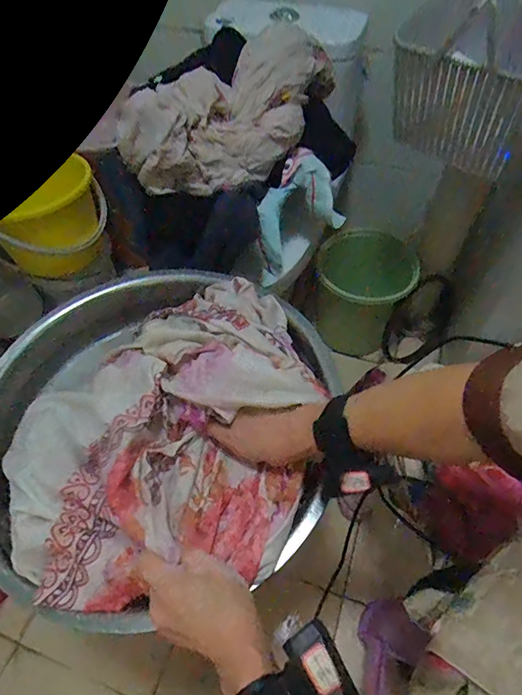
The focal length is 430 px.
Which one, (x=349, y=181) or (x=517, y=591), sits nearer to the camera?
(x=517, y=591)

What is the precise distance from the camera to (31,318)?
50.23 inches

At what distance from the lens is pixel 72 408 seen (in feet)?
1.695

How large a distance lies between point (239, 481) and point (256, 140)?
1.983 ft

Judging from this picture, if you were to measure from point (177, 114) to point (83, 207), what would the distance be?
1.736 feet

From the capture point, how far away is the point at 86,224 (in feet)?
3.785

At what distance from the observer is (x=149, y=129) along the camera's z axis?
707mm

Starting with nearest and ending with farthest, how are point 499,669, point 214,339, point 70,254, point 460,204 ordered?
point 499,669 → point 214,339 → point 460,204 → point 70,254

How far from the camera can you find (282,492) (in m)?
0.465

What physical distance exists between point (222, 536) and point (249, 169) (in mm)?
638

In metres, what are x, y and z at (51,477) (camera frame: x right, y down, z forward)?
(-0.216, 0.135, 0.449)

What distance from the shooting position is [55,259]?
1.198 meters

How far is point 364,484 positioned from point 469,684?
181mm

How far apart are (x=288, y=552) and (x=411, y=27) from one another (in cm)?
107.2

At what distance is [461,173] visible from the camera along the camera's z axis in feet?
2.686

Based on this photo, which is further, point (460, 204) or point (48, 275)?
point (48, 275)

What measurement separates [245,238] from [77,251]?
1.962 feet

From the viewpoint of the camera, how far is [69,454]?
0.468m

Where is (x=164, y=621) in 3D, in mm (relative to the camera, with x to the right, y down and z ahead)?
(-79, 225, 357)

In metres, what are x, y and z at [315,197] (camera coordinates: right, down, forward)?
(0.109, -0.302, 0.873)

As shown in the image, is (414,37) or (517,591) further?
(414,37)

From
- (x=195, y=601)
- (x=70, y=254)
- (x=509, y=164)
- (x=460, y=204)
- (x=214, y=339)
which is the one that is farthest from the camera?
(x=70, y=254)

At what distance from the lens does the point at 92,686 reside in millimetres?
870
